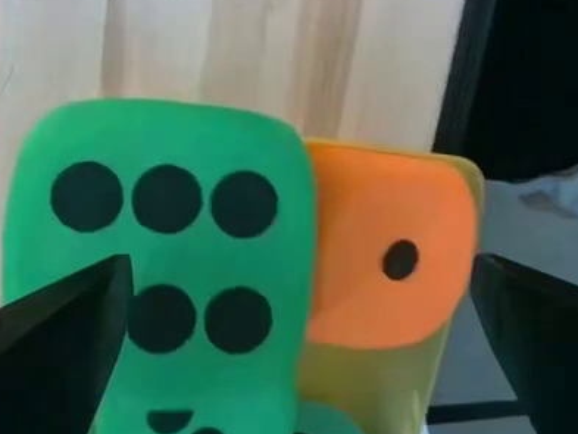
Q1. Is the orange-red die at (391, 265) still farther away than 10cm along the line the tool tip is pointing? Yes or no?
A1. No

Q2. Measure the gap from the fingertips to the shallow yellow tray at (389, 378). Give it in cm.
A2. Around 17.9cm

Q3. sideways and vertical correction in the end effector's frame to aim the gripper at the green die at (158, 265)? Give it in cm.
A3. Left by 4.4cm; down by 2.0cm

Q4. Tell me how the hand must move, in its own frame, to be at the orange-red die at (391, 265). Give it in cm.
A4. Right by 4.0cm; down by 3.7cm; forward by 6.9cm

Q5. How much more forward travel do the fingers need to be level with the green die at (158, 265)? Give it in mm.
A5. Around 38mm

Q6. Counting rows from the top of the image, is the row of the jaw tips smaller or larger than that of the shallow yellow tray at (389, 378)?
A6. Smaller

